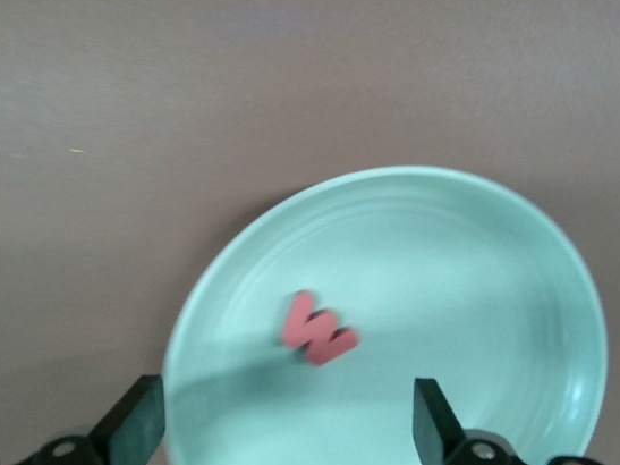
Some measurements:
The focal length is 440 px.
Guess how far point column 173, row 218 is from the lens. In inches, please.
roughly 7.6 in
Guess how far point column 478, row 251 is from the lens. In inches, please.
roughly 7.9 in
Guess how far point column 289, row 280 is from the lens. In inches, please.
roughly 7.7 in
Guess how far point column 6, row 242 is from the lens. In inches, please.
roughly 7.4 in
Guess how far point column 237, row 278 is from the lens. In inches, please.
roughly 7.3 in
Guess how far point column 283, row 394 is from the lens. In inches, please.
roughly 8.0 in
